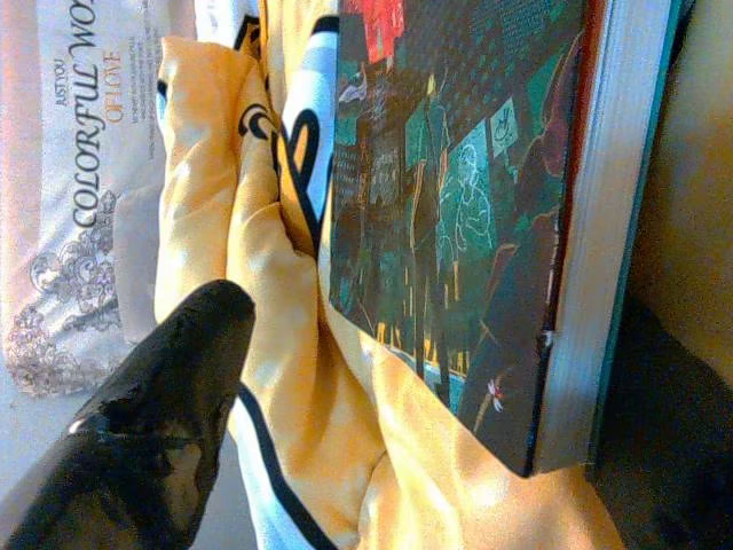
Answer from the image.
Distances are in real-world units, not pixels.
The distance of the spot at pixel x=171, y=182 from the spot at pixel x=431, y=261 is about 23.2 centimeters.
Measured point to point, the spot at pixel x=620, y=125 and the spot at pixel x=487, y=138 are 2.6 centimeters apart.
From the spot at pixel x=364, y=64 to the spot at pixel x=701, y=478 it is 14.4 centimeters.
